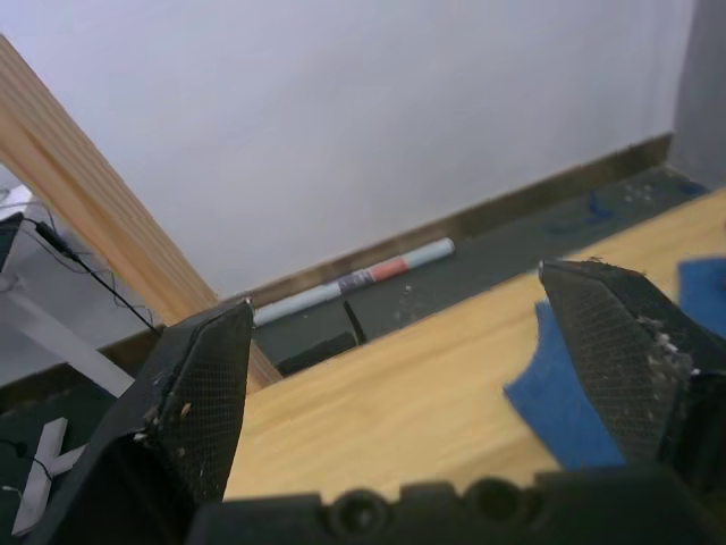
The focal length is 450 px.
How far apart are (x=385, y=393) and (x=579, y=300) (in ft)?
0.768

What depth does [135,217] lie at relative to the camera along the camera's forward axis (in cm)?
29.1

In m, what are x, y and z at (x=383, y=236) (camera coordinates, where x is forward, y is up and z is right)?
(1.215, 0.080, 0.026)

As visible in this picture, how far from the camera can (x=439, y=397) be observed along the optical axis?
0.295 m

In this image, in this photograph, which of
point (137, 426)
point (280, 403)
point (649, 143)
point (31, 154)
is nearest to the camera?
point (137, 426)

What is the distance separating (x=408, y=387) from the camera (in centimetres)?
30.7

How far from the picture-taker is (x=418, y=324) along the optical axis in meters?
0.341

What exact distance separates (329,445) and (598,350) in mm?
244

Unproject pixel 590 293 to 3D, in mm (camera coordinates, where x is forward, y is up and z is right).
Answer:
(86, -5, 40)

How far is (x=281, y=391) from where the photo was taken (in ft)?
1.098

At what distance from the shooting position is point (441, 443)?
275mm

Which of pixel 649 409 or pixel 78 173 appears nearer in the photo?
pixel 649 409

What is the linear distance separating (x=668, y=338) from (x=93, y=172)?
30.0 cm

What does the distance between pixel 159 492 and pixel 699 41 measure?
130.1cm

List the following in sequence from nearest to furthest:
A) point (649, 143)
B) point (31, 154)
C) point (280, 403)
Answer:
point (31, 154) → point (280, 403) → point (649, 143)

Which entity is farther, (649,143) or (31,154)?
(649,143)

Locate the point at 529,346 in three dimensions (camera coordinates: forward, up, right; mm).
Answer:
(300, -53, 101)

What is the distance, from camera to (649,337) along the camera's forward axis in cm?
6.8

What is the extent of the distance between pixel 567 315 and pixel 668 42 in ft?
3.960

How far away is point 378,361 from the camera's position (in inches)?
12.91

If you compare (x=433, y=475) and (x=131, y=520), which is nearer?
(x=131, y=520)

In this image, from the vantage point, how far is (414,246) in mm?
1263

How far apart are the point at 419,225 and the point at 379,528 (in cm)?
118.0
